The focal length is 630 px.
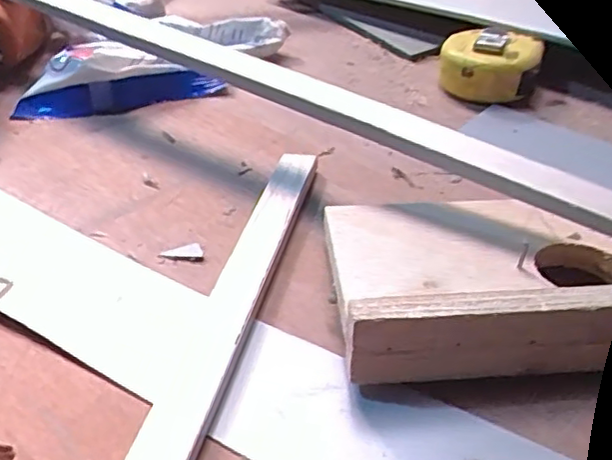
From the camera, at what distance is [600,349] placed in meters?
0.235

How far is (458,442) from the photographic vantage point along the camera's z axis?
0.221 m

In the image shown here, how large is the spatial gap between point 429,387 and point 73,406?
0.134 metres

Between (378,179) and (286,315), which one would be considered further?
(378,179)

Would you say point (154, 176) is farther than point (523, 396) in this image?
Yes

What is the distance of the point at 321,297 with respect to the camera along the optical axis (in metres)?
0.280

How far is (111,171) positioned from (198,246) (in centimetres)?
9.1

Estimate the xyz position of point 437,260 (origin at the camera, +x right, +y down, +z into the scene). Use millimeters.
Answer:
(55, 13, 266)

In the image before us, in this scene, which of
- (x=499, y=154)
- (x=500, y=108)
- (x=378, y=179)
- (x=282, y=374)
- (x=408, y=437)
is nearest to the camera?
(x=408, y=437)

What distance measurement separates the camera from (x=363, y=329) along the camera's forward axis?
220 millimetres

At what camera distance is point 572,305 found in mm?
227

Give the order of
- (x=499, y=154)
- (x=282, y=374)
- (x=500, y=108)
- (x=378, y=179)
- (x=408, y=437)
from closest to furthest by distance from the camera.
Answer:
(x=408, y=437), (x=282, y=374), (x=499, y=154), (x=378, y=179), (x=500, y=108)

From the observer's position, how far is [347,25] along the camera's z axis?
0.526 meters

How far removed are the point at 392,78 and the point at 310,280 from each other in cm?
22.1

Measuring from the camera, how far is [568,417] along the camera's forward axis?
9.04 inches

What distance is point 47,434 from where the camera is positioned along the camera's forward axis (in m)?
0.229

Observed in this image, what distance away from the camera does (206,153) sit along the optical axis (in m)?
0.380

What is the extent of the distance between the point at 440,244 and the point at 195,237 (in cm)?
12.0

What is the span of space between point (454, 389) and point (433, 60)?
295 millimetres

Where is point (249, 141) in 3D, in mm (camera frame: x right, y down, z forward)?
(-35, -54, 387)

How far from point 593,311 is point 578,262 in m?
0.054

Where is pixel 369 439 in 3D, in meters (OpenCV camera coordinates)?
(0.023, 0.074, 0.224)

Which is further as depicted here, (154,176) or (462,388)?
(154,176)
